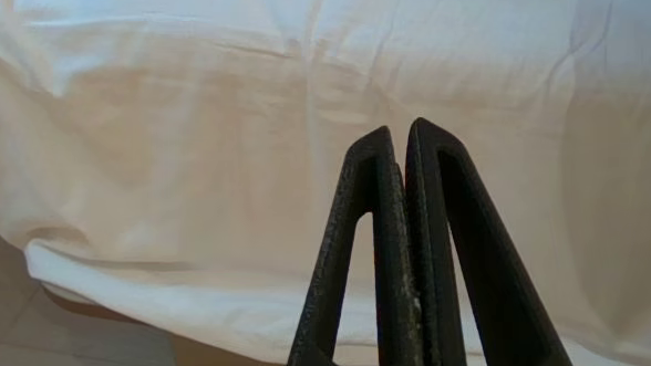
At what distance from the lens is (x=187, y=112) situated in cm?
51.6

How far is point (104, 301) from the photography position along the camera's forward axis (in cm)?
59.9

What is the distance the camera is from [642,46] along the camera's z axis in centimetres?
43.0

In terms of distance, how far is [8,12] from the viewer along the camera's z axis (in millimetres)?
533

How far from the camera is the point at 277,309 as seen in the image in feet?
1.877

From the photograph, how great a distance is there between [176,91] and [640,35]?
305 mm

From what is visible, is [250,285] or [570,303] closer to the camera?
[570,303]

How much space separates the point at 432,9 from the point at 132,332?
68.0 centimetres

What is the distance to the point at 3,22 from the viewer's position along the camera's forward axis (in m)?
0.532

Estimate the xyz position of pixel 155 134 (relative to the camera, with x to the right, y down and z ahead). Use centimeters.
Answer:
(-12.3, -3.5, 53.3)

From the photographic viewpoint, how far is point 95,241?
0.592 metres

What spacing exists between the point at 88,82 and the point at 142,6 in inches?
2.74

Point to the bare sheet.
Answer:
(248,73)

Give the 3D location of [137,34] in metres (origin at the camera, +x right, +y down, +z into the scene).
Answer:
(-0.129, -0.102, 0.504)

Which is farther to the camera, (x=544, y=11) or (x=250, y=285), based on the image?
(x=250, y=285)

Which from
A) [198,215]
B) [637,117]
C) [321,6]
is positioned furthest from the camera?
[198,215]

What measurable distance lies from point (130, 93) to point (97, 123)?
0.131ft

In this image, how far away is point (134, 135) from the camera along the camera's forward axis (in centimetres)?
53.9
